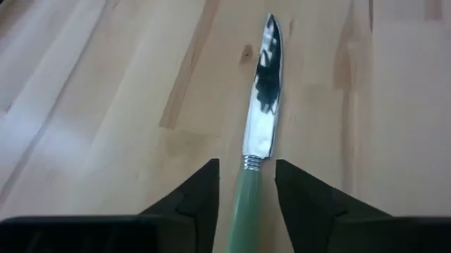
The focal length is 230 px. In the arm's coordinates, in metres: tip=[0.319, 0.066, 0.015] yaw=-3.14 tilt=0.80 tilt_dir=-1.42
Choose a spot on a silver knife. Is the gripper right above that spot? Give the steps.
Silver knife: pixel (257, 140)
Where the gripper would land: (251, 178)
Error right in the picture ≈ 0.005 m
Error up in the picture ≈ 0.023 m
Picture right, in the arm's axes = (cos(yaw), sin(yaw)) = (cos(-3.14), sin(-3.14)) = (-1.000, -0.002)
Picture up, in the arm's axes = (-sin(yaw), cos(yaw)) = (0.002, -1.000)
Move = error right × picture right + error up × picture up = 0.005 × (-1.000, -0.002) + 0.023 × (0.002, -1.000) = (-0.005, -0.023) m
New position = tip + move = (0.319, 0.066) + (-0.005, -0.023) = (0.314, 0.043) m
Length of the move = √((-0.005)² + (-0.023)²) = 0.024 m
Lined up (within 0.02 m)? 0.024 ≥ 0.02, so no
